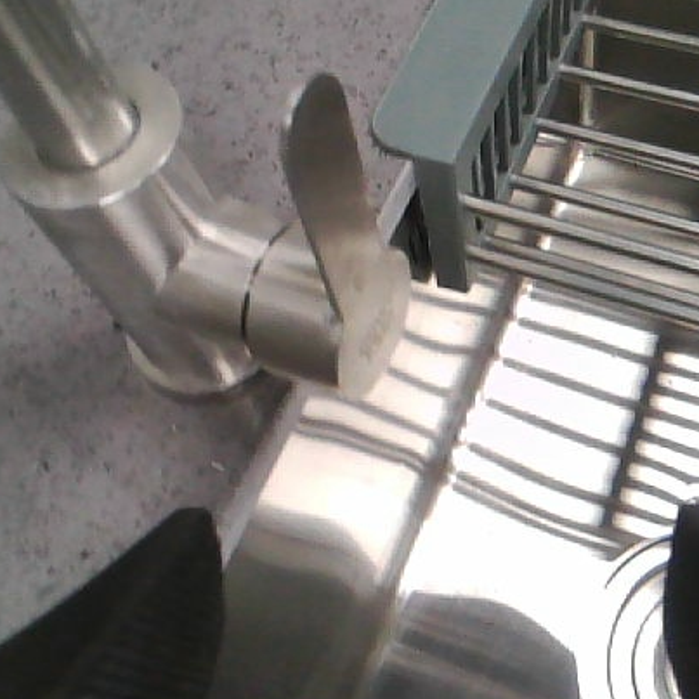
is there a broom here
No

Where in the image can you see the faucet lever?
[339, 257]

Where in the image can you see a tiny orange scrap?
No tiny orange scrap in this image

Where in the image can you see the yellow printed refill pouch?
Not in this picture

